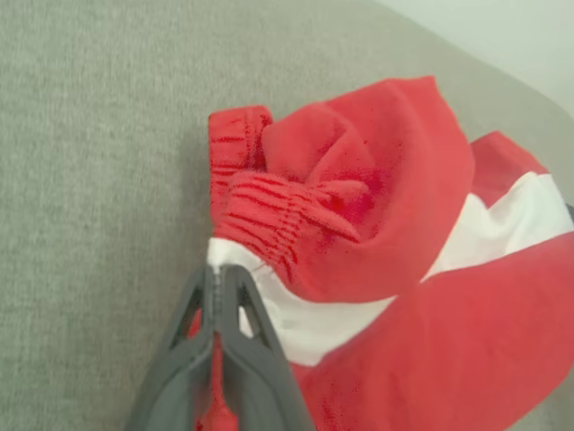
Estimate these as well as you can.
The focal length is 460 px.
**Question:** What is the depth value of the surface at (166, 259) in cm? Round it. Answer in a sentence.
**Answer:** The surface at (166, 259) lies at roughly 16 cm from the camera.

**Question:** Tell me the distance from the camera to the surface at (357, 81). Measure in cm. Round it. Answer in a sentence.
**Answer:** The surface at (357, 81) is at a depth of 31 cm.

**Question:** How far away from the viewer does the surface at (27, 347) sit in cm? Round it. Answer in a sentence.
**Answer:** The camera sees the surface at (27, 347) at a depth of 12 cm.

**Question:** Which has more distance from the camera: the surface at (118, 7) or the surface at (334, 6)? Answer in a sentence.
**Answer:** Of the pair the surface at (334, 6) and the surface at (118, 7), the one farther out is the surface at (334, 6).

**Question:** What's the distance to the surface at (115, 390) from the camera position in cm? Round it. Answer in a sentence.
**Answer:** From the viewpoint of this photo, the surface at (115, 390) is 13 cm away.

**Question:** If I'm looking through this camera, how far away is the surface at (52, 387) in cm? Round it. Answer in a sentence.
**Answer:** As far as I can tell, the surface at (52, 387) is 12 cm from the camera.

